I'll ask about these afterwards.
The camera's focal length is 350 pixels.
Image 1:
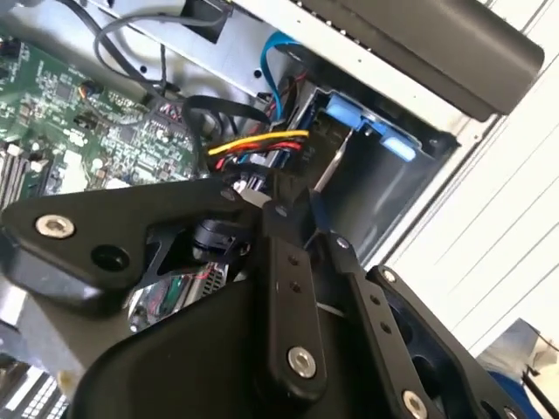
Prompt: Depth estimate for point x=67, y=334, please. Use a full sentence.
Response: The estimated depth of point x=67, y=334 from the camera is 6.1 centimetres.

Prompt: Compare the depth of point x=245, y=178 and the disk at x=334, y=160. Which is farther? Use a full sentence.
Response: In terms of distance to the camera, between point x=245, y=178 and the disk at x=334, y=160 the larger belongs to the disk at x=334, y=160.

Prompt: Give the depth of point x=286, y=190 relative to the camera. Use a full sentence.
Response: The estimated depth of point x=286, y=190 from the camera is 14.0 centimetres.

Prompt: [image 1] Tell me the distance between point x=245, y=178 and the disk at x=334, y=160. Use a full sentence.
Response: The distance from point x=245, y=178 to the disk at x=334, y=160 is 5.2 centimetres.

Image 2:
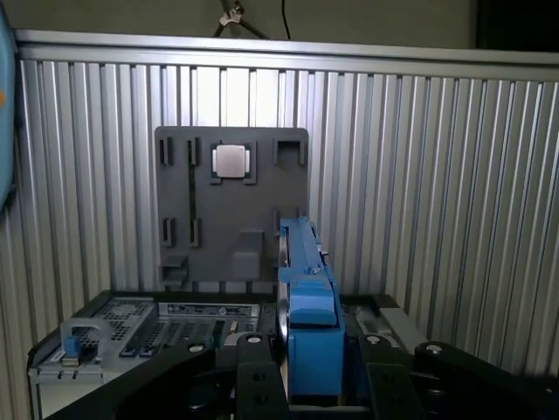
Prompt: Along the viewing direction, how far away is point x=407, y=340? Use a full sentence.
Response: In this image, the depth of point x=407, y=340 is roughly 38.0 centimetres.

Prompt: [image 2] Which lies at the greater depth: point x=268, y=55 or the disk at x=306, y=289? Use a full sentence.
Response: Measured from the camera, the farther of point x=268, y=55 and the disk at x=306, y=289 is point x=268, y=55.

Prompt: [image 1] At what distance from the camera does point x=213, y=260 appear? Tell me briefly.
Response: Point x=213, y=260 lies at roughly 10.7 centimetres from the camera.

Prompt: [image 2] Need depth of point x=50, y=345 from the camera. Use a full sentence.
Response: From where the picture was taken, point x=50, y=345 is about 35.6 centimetres away.

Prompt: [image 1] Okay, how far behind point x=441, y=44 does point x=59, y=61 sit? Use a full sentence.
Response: The difference in camera distance, point x=59, y=61 minus point x=441, y=44, is 14.2 centimetres.

